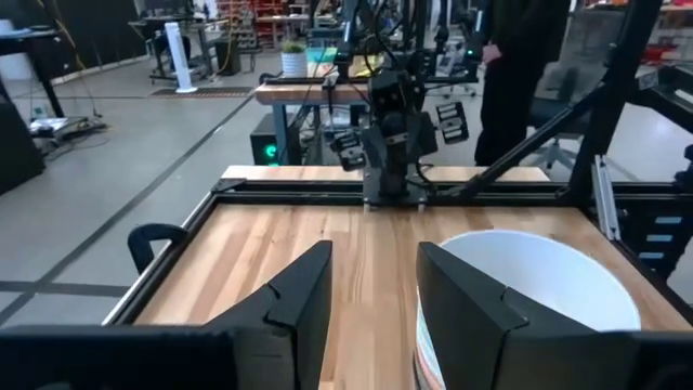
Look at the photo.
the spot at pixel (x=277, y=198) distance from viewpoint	71.9 cm
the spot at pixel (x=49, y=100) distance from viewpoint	337.8 cm
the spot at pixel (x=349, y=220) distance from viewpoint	66.4 cm
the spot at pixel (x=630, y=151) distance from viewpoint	268.2 cm
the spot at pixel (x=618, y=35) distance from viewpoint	55.6 cm
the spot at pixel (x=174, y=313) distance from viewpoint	47.4 cm
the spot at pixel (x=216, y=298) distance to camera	49.7 cm
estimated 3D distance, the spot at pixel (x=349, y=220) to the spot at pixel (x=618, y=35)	53.9 cm
